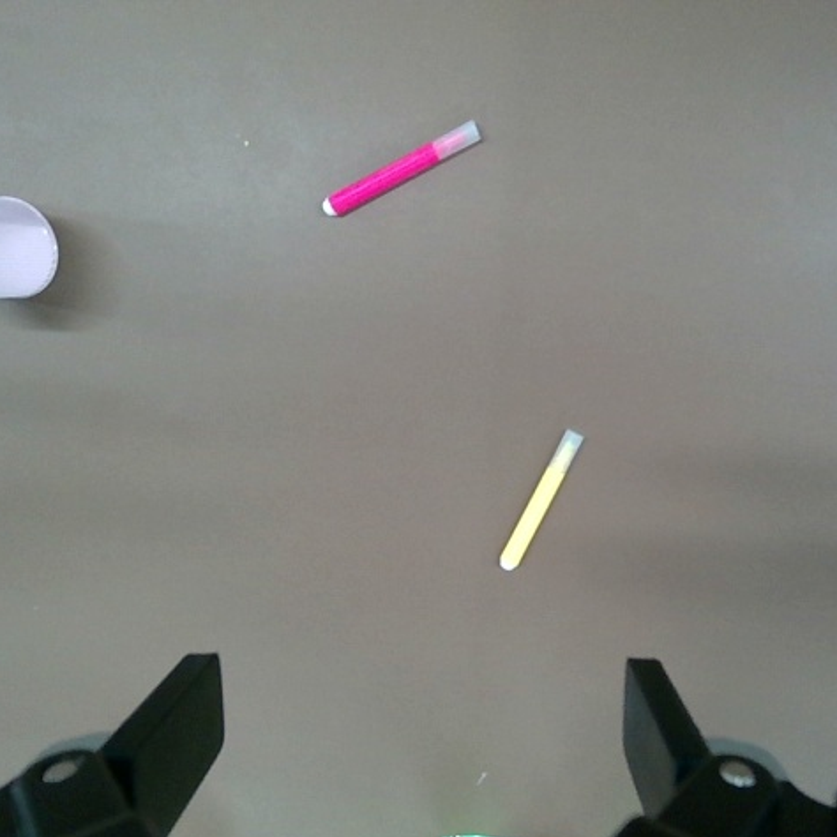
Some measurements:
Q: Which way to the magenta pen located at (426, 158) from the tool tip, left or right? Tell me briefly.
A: My answer: left.
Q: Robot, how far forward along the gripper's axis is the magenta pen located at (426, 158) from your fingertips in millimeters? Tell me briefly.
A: That'd be 380 millimeters.
